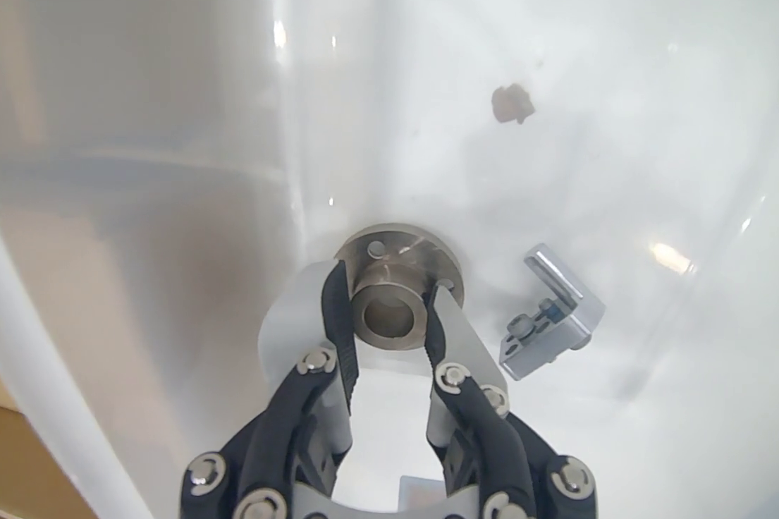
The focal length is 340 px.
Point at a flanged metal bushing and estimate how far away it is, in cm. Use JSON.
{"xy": [410, 251], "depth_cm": 12.5}
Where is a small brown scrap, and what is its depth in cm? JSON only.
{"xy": [510, 104], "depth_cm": 10.5}
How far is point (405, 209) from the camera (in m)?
0.125
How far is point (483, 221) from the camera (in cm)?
12.4
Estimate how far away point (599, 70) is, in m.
0.097
